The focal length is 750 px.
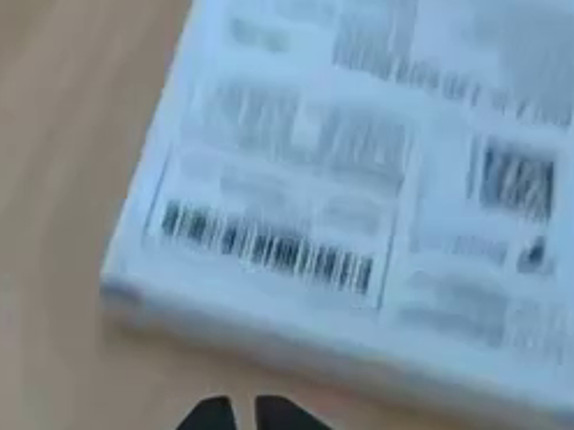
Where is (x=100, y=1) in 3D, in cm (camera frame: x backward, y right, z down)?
(-16.0, -4.0, -4.5)

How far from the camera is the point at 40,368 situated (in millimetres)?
123

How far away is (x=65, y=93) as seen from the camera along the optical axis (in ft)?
0.486

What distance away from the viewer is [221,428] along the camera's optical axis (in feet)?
0.300

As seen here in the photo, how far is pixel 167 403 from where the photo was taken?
12.6cm

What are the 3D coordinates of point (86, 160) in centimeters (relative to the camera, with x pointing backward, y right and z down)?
(-14.3, -3.9, -1.1)

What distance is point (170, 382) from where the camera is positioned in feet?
0.418

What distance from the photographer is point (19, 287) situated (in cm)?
12.9

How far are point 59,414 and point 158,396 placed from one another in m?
0.017

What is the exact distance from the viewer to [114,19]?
15.8 centimetres

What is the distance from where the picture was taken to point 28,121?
0.144 m

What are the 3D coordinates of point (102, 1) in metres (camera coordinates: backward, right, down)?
(-0.160, -0.039, -0.045)

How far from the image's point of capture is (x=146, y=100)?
0.151 m
